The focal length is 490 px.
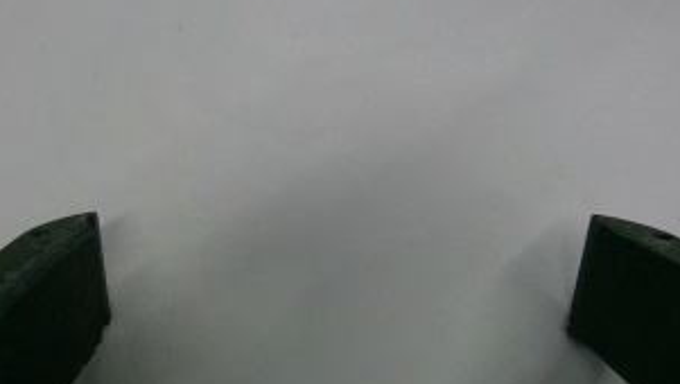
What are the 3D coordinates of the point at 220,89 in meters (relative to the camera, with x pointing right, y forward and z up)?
(-0.030, 0.120, 0.026)

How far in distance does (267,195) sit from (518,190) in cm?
5.6

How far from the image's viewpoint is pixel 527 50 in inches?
5.25

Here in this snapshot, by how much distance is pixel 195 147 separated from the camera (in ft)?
0.368

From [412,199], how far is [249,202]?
3.6cm

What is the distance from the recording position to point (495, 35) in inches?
5.32

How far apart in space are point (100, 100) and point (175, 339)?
63 mm

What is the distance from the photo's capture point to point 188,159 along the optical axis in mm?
111

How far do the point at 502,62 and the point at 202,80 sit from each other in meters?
0.077

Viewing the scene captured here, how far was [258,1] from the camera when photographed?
13.5 cm

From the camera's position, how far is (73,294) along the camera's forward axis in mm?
70

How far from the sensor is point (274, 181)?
0.361 feet

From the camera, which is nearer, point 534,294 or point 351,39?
point 534,294

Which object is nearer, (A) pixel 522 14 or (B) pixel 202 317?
(B) pixel 202 317

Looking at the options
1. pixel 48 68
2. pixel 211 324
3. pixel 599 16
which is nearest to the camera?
pixel 211 324

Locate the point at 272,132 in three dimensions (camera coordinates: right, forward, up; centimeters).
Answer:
(-1.6, 11.6, 1.4)

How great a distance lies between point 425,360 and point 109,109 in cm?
9.2

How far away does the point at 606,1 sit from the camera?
0.144 metres

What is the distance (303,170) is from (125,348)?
53mm

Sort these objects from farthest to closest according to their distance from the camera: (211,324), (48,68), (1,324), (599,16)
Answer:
1. (599,16)
2. (48,68)
3. (211,324)
4. (1,324)

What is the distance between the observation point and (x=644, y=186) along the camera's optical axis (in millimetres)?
117

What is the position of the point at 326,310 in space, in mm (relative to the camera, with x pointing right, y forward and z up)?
(-3, 98, -24)

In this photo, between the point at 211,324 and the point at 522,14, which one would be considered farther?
the point at 522,14
